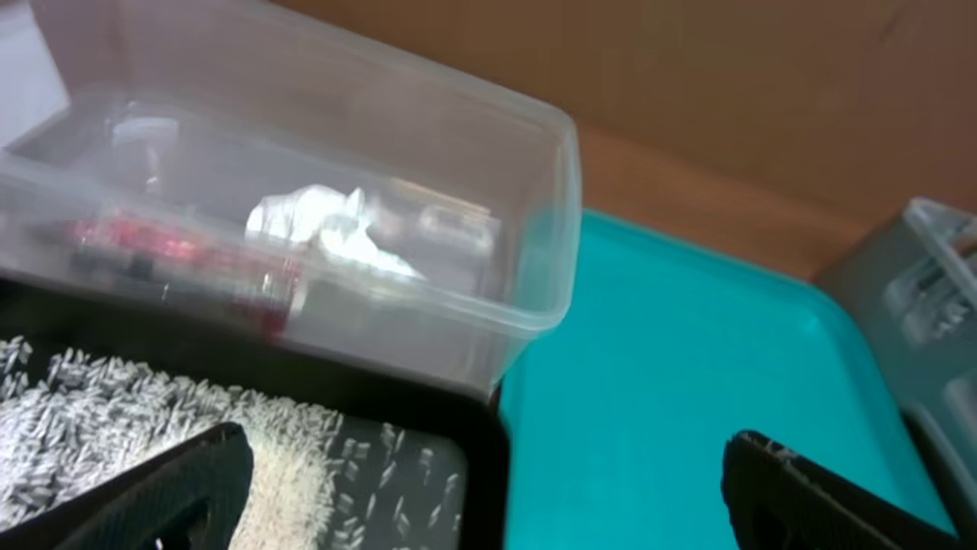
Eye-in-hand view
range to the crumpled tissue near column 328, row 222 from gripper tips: 21.5 cm
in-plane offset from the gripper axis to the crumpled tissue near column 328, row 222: left by 9.1 cm, down by 2.3 cm
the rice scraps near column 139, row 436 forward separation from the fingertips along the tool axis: 9.6 cm
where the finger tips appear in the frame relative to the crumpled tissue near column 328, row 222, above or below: below
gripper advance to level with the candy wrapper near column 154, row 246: 13.1 cm
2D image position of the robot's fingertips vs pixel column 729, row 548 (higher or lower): higher
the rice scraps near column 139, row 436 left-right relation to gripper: left
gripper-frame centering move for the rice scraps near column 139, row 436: left by 15.8 cm, down by 9.0 cm
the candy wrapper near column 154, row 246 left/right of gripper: left
